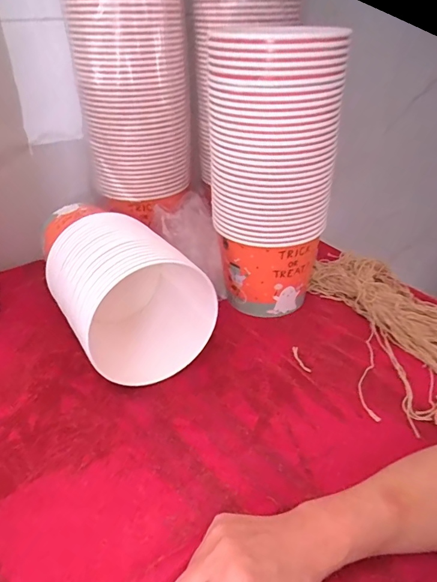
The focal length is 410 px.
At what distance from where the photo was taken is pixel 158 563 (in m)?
0.339

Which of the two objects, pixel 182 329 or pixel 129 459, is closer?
pixel 129 459

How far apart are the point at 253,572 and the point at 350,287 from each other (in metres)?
0.450

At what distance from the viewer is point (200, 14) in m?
0.618

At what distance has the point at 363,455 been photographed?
0.426 meters

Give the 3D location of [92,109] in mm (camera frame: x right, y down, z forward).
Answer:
(-192, -277, 623)

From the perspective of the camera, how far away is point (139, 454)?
0.430m

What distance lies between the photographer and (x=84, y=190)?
0.744 m

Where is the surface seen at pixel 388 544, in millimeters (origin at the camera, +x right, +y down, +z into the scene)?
(134, 200, 321)

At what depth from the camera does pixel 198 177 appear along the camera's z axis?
0.774m

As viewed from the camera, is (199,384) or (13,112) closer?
(199,384)

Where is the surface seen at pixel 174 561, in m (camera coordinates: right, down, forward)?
(-0.037, 0.226, 0.340)

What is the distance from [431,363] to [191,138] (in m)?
0.524

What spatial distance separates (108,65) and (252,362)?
45.7 cm

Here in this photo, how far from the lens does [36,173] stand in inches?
29.33

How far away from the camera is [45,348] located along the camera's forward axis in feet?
1.873

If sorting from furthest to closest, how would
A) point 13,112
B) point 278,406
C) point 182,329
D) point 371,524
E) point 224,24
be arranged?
point 13,112, point 224,24, point 182,329, point 278,406, point 371,524

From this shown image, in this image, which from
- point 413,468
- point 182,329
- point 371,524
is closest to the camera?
point 371,524

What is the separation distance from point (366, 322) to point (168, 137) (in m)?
0.416

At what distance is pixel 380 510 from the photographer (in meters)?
0.330

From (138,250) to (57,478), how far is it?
253 mm

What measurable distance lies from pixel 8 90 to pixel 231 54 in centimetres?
44.2

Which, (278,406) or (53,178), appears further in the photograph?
(53,178)
